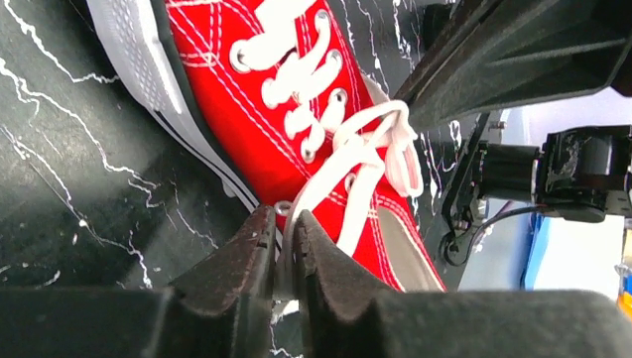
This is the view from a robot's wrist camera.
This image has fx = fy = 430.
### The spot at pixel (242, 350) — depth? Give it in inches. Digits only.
2.7

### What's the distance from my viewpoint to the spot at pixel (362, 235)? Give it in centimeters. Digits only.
17.9

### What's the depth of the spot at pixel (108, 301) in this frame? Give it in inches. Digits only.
1.3

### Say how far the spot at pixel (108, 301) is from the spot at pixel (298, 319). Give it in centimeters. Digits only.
22.0

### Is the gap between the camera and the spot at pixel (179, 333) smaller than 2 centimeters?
Nope.

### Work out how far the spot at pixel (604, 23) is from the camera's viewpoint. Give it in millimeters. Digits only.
154

